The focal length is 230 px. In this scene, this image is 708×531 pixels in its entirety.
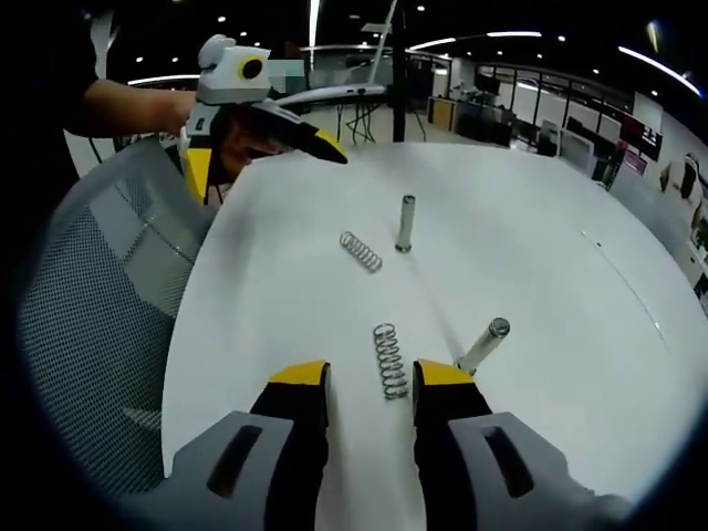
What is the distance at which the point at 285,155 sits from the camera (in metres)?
0.512

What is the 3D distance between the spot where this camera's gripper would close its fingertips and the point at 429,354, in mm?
50

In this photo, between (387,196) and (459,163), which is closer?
(387,196)

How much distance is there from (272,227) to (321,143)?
0.117m

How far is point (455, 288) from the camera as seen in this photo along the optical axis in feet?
0.649

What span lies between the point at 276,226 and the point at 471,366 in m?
0.254

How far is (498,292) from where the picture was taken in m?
0.191

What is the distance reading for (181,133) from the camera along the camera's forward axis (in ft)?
0.419

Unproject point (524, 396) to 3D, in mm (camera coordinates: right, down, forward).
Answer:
(116, 97, 117)

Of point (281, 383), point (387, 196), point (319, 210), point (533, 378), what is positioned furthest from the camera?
point (387, 196)

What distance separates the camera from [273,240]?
251mm

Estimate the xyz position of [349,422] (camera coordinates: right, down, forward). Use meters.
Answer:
(-0.009, 0.097, 0.117)

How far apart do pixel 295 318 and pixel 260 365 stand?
0.157ft

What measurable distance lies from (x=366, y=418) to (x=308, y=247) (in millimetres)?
176

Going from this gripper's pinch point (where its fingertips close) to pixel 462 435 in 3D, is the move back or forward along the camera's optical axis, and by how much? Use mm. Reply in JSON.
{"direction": "back", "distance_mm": 75}

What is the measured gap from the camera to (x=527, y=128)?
3616 mm

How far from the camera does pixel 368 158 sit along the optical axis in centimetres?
46.6

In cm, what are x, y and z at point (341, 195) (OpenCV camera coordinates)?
(-3.2, -9.5, 33.0)

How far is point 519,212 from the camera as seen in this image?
0.310 meters

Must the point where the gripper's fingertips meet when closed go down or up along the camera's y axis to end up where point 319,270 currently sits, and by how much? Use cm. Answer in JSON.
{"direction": "up", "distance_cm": 5.3}

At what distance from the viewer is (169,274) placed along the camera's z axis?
196 millimetres

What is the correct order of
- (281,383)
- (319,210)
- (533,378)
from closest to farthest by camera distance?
(281,383), (533,378), (319,210)

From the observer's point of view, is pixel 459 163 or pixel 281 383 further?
pixel 459 163

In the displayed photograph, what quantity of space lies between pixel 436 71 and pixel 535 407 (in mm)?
6463

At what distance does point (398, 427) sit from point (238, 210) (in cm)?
33.3

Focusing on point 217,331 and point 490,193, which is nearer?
point 217,331

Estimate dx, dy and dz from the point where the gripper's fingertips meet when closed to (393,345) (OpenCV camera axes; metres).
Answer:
(0.017, -0.003, 0.029)
